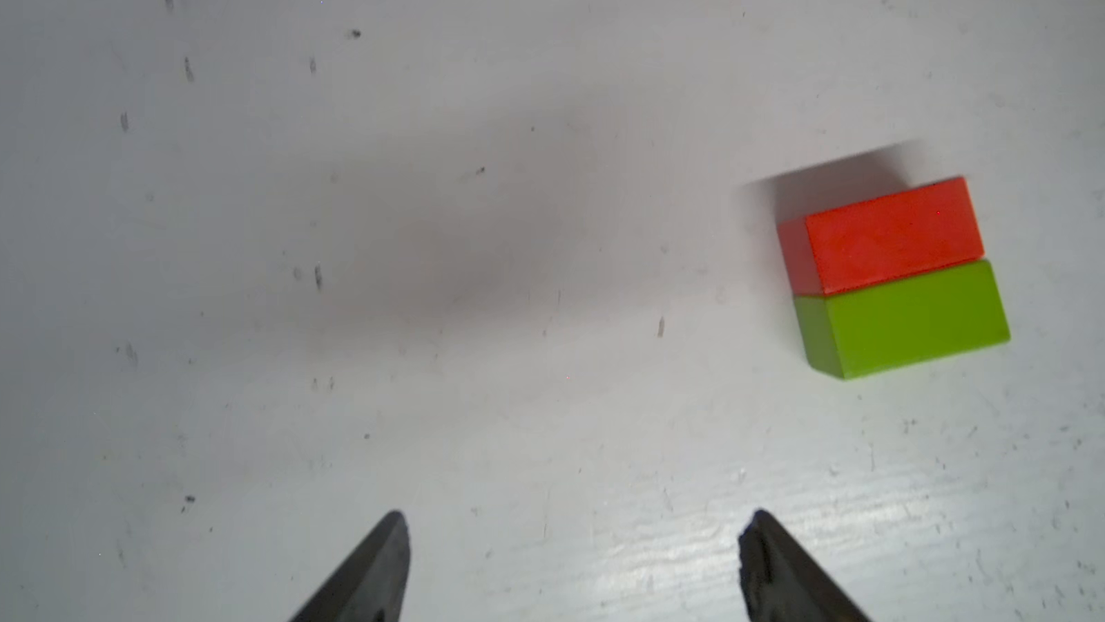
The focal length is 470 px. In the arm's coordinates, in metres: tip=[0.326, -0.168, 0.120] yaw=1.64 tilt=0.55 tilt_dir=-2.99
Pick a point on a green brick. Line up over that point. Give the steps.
Green brick: pixel (927, 316)
Spot straight below the gripper: (584, 411)
Gap right in the picture ≈ 0.126 m
Gap up in the picture ≈ 0.039 m
Picture right, in the arm's axes = (cos(yaw), sin(yaw)) = (cos(1.64), sin(1.64)) = (-0.069, 0.998)
Picture up, in the arm's axes = (-sin(yaw), cos(yaw)) = (-0.998, -0.069)
Move = gap right * picture right + gap up * picture up = 0.126 * (-0.069, 0.998) + 0.039 * (-0.998, -0.069) = (-0.048, 0.123) m
New position = tip + move = (0.326, -0.168) + (-0.048, 0.123) = (0.278, -0.045) m
Length of the move = sqrt((-0.048)^2 + 0.123^2) = 0.132 m
Already lined up (within 0.02 m)? 0.132 >= 0.02, so no
